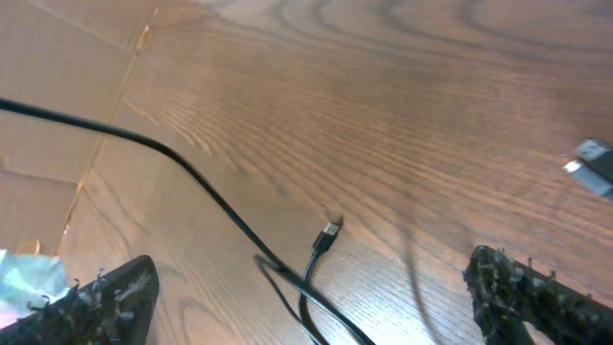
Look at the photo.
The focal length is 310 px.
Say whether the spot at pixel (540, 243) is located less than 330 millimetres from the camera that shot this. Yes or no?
yes

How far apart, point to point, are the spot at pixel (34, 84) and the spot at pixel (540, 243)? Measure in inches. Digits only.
37.7

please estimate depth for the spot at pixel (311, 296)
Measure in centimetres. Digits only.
32.4

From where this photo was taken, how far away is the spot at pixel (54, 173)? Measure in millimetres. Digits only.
790

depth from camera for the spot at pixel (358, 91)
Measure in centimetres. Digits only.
35.0

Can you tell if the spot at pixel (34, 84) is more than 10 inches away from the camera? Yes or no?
yes

